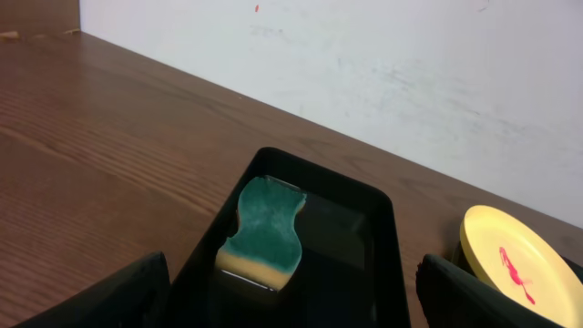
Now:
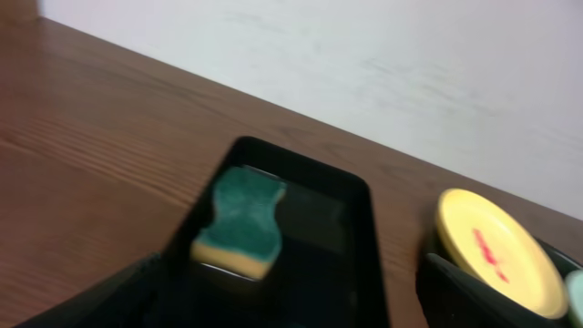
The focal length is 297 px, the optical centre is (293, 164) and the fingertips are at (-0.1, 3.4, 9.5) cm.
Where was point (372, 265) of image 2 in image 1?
[392, 280]
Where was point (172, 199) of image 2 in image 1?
[197, 208]
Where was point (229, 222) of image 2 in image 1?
[251, 232]
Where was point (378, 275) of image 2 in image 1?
[399, 291]
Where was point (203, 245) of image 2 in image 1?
[226, 254]
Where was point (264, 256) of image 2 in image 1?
[285, 267]
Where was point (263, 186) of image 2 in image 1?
[285, 197]
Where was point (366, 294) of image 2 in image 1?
[387, 309]
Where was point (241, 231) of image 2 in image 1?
[263, 241]
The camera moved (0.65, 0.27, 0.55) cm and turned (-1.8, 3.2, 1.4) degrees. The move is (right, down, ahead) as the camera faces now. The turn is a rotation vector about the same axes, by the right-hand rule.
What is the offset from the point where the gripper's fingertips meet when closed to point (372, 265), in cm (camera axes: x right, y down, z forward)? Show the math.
Same point in image 1: (392, 280)
Lens distortion: small
Corrected for the turn = (392, 280) rotated by (1.8, -3.2, -1.4) degrees = (375, 265)
Disparity in x = 375 − 372 = 3 px, too small to triangulate
Depth ≈ 28.9 cm
Right of the camera = (x − centre x) × depth ÷ focal length = (372 − 293) × 28.9 ÷ 297 = 7.7 cm
Down from the camera = (y − centre y) × depth ÷ focal length = (265 − 164) × 28.9 ÷ 297 = 9.8 cm
From the fingertips = (right, down, depth) − fingertips = (7.7, 9.8, 28.9) − (-0.1, 3.4, 9.5) = (7.8, 6.4, 19.4) cm
Between the fingers? no
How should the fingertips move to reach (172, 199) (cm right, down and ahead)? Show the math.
Same point in image 1: (197, 208)
Lens distortion: small
Corrected for the turn = (197, 208) rotated by (1.8, -3.2, -1.4) degrees = (180, 202)
Disparity in x = 180 − 172 = 8 px, too small to triangulate
Depth ≈ 31.4 cm
Right of the camera = (x − centre x) × depth ÷ focal length = (172 − 293) × 31.4 ÷ 297 = -12.8 cm
Down from the camera = (y − centre y) × depth ÷ focal length = (199 − 164) × 31.4 ÷ 297 = 3.7 cm
From the fingertips = (right, down, depth) − fingertips = (-12.8, 3.7, 31.4) − (-0.1, 3.4, 9.5) = (-12.7, 0.3, 21.9) cm
Between the fingers? no
